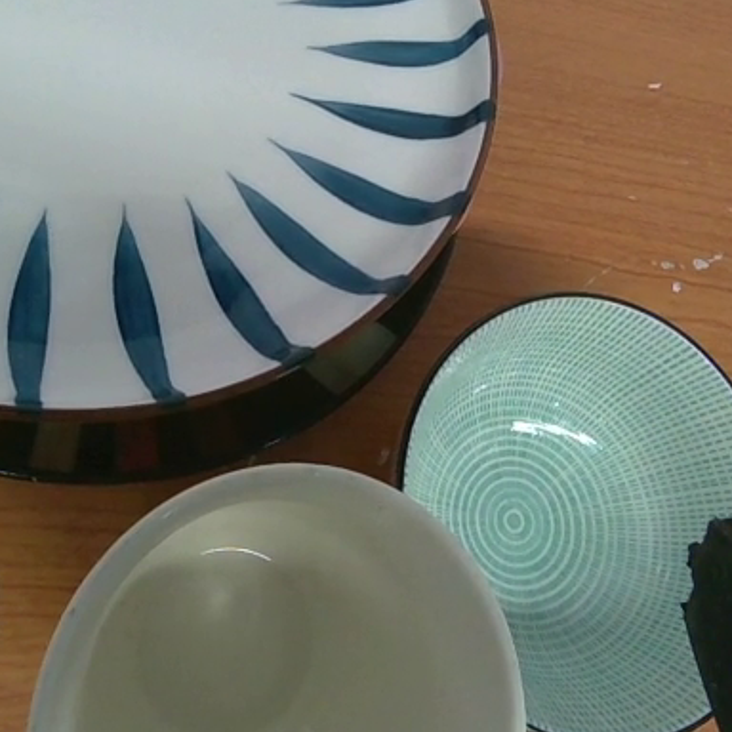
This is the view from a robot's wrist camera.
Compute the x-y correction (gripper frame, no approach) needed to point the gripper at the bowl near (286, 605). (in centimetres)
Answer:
left by 1.5 and down by 10.3
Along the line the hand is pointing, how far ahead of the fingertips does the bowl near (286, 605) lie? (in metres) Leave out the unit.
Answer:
0.087
